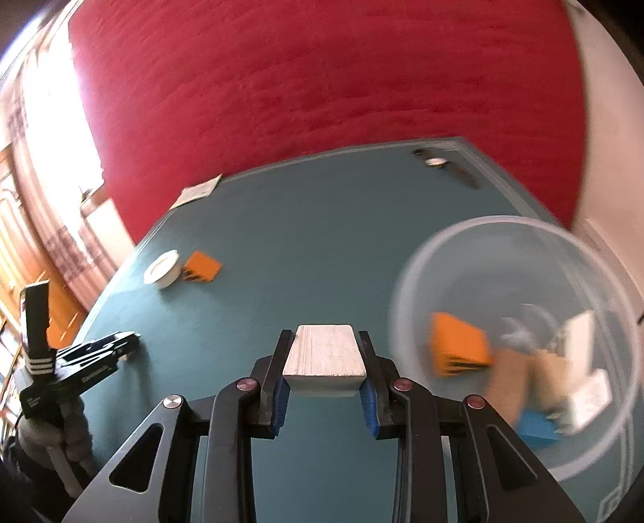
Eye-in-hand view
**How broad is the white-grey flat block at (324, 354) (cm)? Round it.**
Somewhere near 3 centimeters.

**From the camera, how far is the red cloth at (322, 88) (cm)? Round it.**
45 centimeters, roughly.

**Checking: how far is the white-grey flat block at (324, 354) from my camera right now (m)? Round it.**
0.10 meters from the camera.

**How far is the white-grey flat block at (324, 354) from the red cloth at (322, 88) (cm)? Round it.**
Approximately 57 centimeters.

